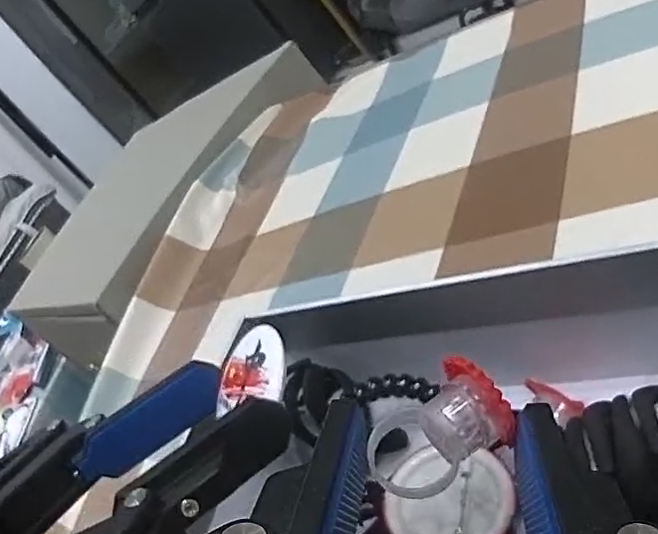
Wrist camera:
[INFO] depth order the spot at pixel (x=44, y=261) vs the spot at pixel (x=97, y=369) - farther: the spot at pixel (x=44, y=261)
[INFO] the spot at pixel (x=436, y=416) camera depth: 12.4 cm
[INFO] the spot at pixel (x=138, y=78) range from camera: 249.6 cm
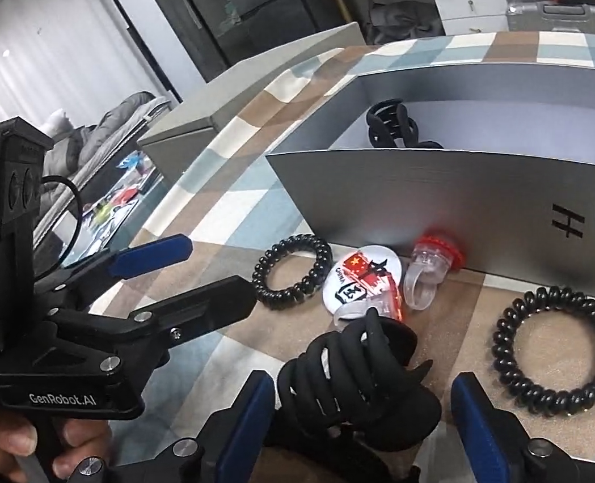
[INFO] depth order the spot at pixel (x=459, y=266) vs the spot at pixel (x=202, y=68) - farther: the spot at pixel (x=202, y=68)
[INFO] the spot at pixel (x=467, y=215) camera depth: 12.2 cm
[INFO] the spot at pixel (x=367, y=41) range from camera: 177.1 cm
